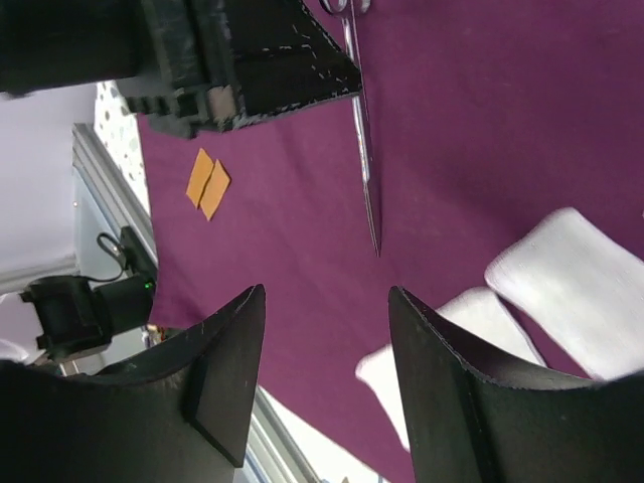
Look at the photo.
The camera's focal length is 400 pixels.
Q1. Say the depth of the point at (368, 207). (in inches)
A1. 9.3

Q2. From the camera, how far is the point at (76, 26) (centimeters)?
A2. 10.8

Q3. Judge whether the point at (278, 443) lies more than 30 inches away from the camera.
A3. no

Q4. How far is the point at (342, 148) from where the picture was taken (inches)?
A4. 9.4

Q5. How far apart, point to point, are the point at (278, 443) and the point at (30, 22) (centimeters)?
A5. 37.8

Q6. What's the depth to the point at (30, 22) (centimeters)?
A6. 10.1

